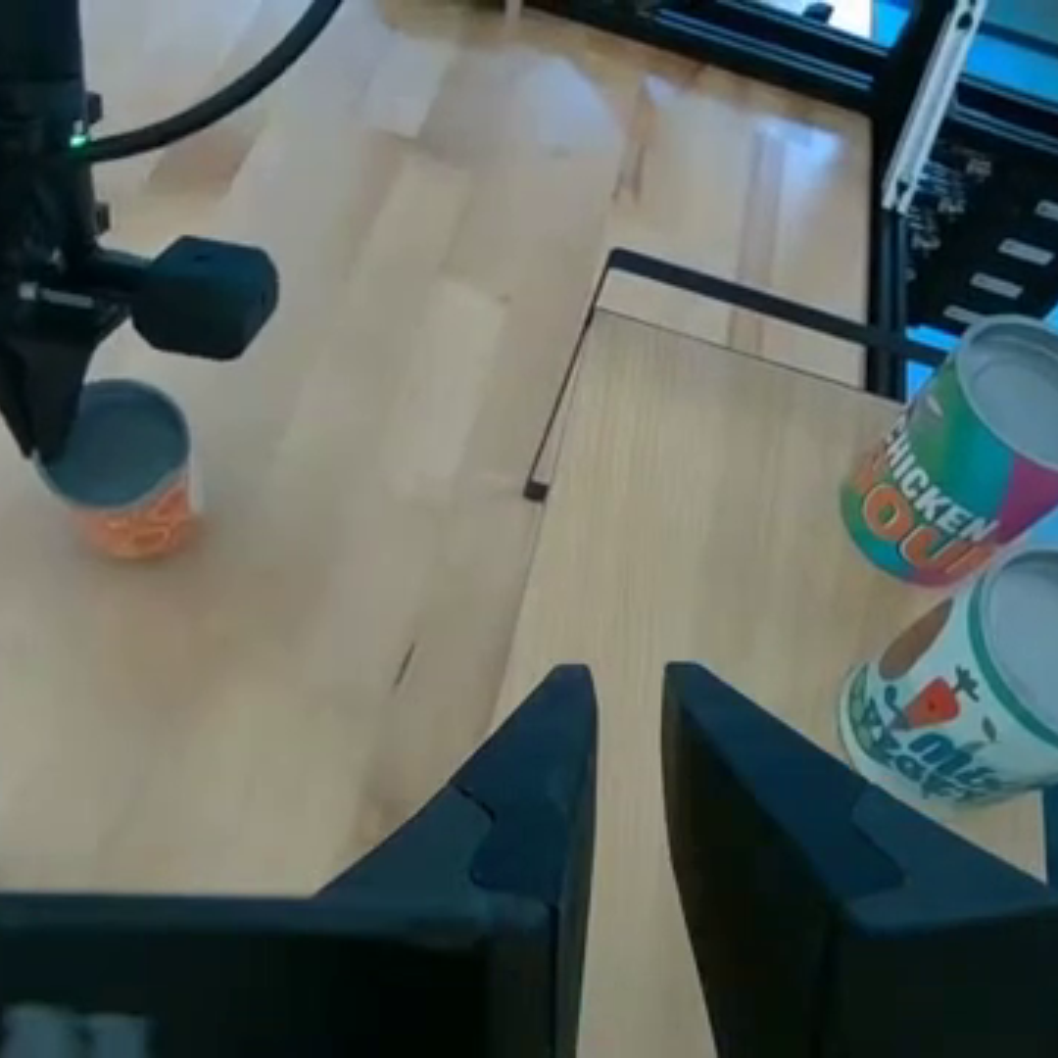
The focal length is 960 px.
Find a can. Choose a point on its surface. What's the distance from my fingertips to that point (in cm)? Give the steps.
Where the fingertips would meet: at (616, 705), depth: about 11.0 cm
Can: at (1012, 427), depth: about 30.9 cm
Ahead = object depth - fingertip depth = 30.9 - 11.0 = 19.9 cm
Right of the fingertips: about 14.8 cm
Down from the fingertips: about -5.6 cm
Straight-line distance = sqrt(ahead^2 + right^2 + down^2) = sqrt(19.9^2 + 14.8^2 + (-5.6)^2) = 25.4 cm
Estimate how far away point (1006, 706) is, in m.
0.260
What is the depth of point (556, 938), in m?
0.061
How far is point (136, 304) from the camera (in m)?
0.346
